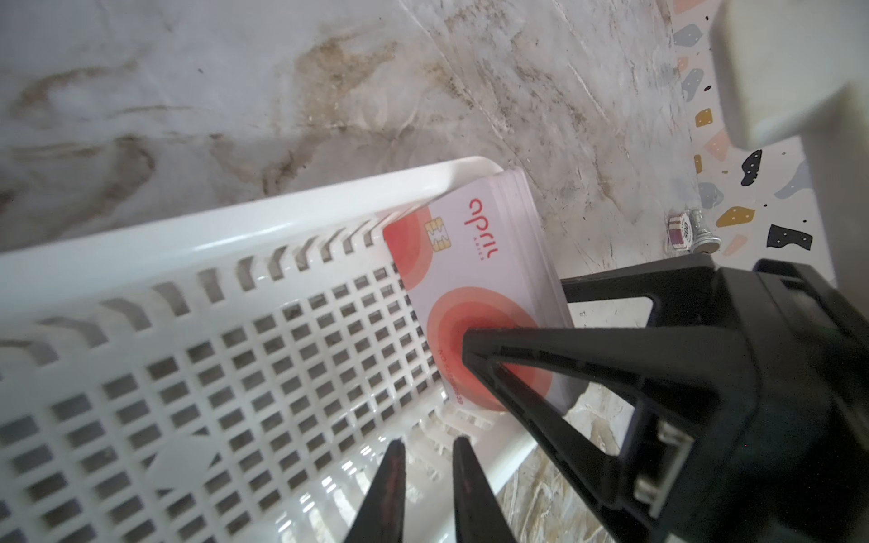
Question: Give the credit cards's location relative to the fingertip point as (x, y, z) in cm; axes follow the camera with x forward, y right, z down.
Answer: (2.1, 1.8, -5.2)

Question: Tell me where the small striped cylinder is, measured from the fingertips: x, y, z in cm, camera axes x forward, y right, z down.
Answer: (23.9, 27.2, -10.4)

